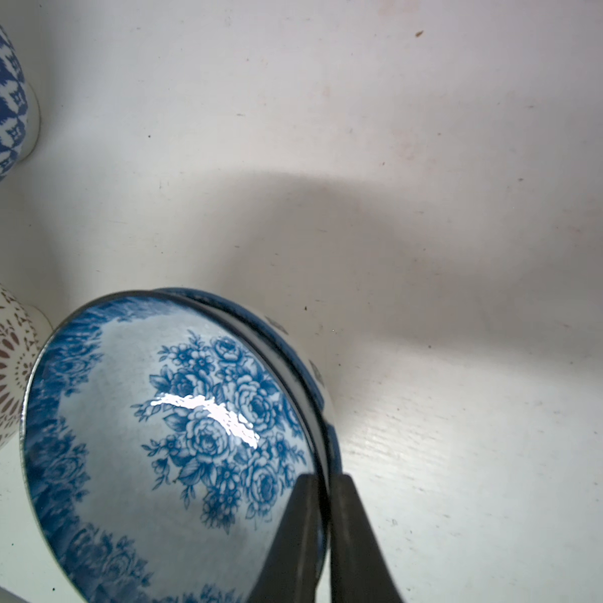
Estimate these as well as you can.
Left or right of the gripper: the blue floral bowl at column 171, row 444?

left

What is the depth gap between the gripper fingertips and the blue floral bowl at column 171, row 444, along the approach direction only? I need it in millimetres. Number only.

42

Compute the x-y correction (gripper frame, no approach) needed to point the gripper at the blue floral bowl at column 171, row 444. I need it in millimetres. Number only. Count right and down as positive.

-64, 30

